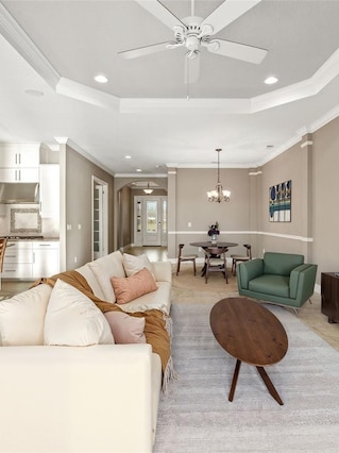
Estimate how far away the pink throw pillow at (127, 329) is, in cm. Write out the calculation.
Edge pixels: (106, 320), (145, 320)
True size ≈ 24.1 cm
Apparent size = 145 - 106 = 39 px
Focal length ≈ 280 px
Depth = focal length × true size / apparent size = 280 × 24.1 / 39 = 173.0 cm
